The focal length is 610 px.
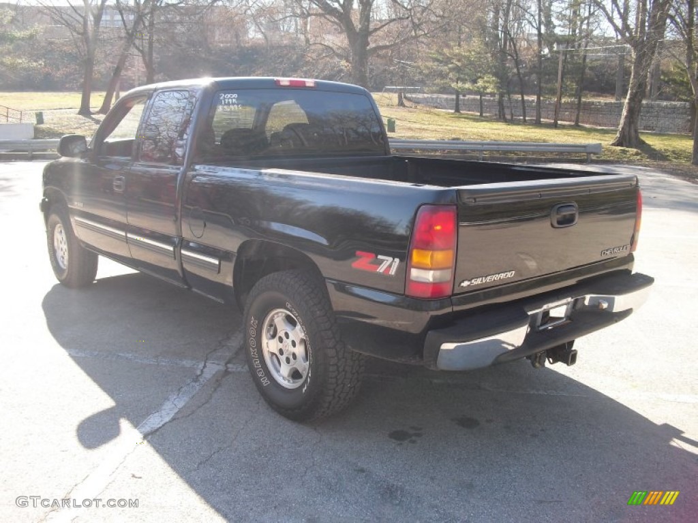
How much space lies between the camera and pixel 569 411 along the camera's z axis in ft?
12.3

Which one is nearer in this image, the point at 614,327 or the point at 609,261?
the point at 609,261

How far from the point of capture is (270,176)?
11.6ft

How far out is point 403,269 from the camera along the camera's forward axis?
2.86 m

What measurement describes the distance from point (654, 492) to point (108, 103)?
33047 mm

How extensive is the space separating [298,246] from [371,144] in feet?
6.45

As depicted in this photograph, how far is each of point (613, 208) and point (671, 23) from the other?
1914 centimetres

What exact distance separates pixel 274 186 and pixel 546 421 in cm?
210

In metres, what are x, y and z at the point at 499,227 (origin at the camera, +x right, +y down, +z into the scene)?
(0.73, -0.17, 2.97)

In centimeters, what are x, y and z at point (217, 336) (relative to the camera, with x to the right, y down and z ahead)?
(-106, 60, 493)

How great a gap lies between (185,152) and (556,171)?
2573mm

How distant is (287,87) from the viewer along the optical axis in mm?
4605

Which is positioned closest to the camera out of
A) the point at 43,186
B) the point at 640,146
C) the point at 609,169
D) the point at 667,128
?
the point at 43,186

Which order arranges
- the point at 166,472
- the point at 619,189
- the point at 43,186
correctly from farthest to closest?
the point at 43,186 > the point at 619,189 > the point at 166,472

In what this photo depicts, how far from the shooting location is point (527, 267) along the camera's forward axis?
317 cm

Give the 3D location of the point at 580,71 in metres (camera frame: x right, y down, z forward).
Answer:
(17.36, -14.24, 45.91)

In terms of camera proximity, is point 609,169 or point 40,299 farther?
point 609,169

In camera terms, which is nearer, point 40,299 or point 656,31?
point 40,299

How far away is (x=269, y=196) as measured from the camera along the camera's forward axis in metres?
3.50

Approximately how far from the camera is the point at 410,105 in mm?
56312

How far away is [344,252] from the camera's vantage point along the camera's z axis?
3102 mm

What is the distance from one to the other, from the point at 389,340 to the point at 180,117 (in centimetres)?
245

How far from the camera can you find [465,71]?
47.8 metres
